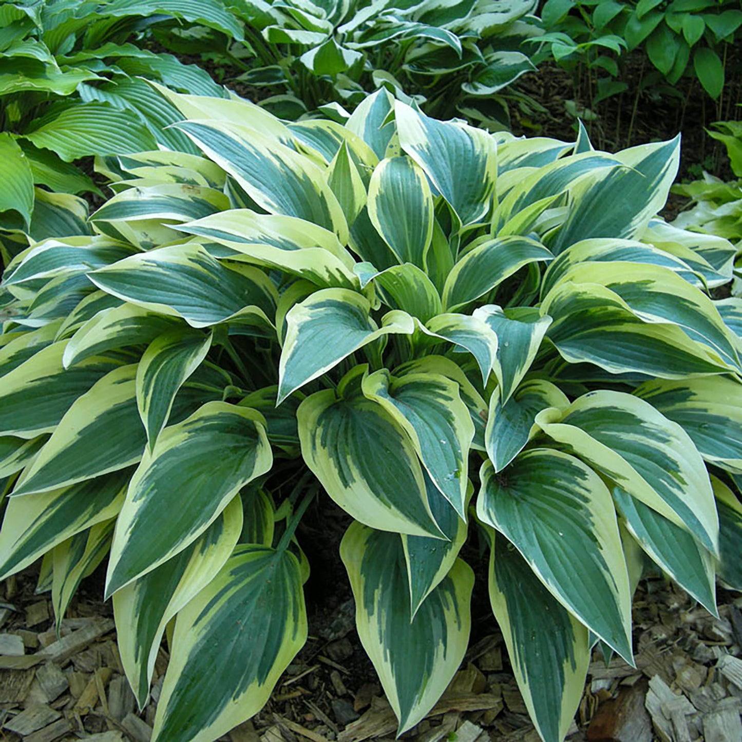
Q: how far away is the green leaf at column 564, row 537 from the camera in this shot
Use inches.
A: 36.1 inches
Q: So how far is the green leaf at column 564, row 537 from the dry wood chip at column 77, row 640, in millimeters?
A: 459 millimeters
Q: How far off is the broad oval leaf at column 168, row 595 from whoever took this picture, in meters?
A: 0.952 meters
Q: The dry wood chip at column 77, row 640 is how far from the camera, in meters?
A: 1.069 meters
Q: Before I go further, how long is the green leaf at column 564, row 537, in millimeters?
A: 180 millimeters
